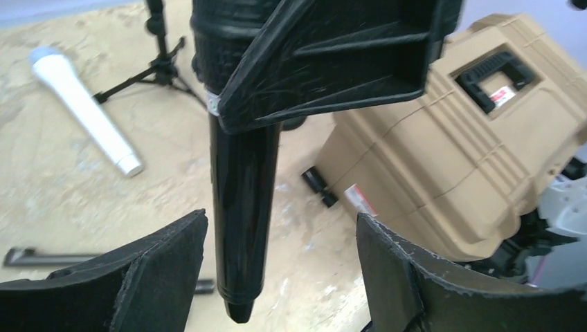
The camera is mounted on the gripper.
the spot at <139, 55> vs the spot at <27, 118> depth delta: 95 mm.
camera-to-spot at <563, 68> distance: 460 mm.
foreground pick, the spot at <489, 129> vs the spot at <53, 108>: The spot at <489, 129>.
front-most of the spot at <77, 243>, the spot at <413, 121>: The spot at <413, 121>.
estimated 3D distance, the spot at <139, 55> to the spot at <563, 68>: 698 mm.
